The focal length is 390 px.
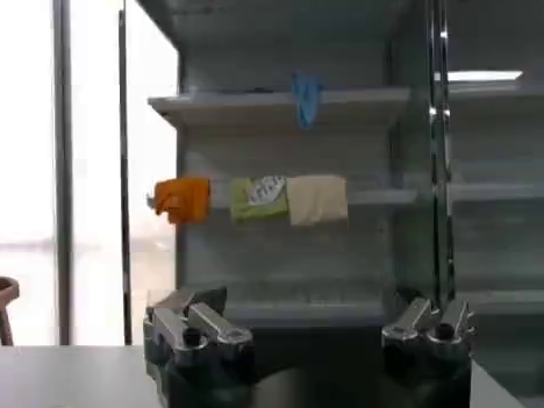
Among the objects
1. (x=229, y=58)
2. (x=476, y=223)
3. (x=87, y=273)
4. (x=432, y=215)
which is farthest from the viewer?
(x=87, y=273)

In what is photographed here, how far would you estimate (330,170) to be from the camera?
1.630 metres

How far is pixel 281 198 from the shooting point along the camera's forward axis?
1.247m

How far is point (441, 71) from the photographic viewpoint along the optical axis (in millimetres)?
1100

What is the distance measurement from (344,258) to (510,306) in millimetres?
626

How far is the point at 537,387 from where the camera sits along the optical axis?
136.0cm

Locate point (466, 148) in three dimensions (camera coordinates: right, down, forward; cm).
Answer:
(81.7, -23.4, 156.7)

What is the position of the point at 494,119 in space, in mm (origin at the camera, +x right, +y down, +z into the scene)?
(925, -352, 1544)

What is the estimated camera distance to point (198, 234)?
166.3 centimetres

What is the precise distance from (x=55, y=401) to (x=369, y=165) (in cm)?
136.2

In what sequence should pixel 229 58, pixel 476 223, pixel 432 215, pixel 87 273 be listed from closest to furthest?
pixel 432 215, pixel 476 223, pixel 229 58, pixel 87 273

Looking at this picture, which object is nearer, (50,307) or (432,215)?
(432,215)

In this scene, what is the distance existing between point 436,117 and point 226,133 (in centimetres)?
89.2

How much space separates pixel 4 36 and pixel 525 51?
249.5 centimetres

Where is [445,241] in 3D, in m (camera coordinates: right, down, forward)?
(0.512, 0.109, 1.099)

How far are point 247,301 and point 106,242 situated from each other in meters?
1.002

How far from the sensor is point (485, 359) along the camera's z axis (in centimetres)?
145.2

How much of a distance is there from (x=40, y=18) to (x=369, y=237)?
199.3 cm

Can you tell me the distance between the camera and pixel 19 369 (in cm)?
64.4

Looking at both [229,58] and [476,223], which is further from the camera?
[229,58]

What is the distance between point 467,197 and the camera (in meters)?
1.144

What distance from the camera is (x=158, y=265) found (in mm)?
1679

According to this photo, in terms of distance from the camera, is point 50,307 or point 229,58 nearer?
point 229,58
